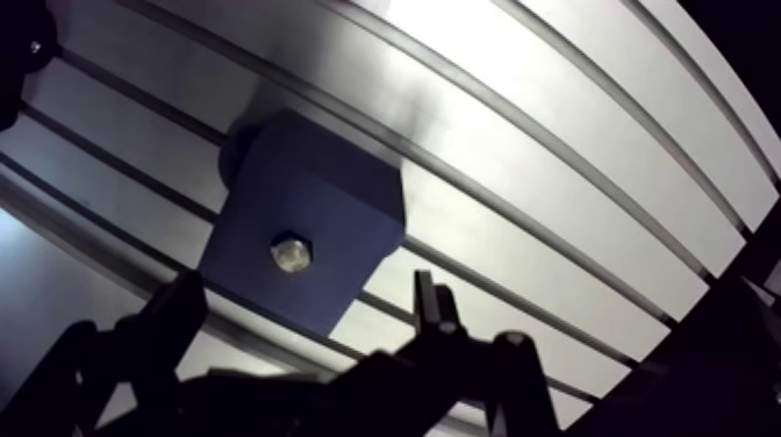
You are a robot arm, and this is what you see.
Prompt: Ignore everything else; how wide is the dark blue block? A rough figure will do.
Response: 72 mm.

Prompt: What's the depth of the dark blue block in this frame? A rough figure will do.
Response: 183 mm.

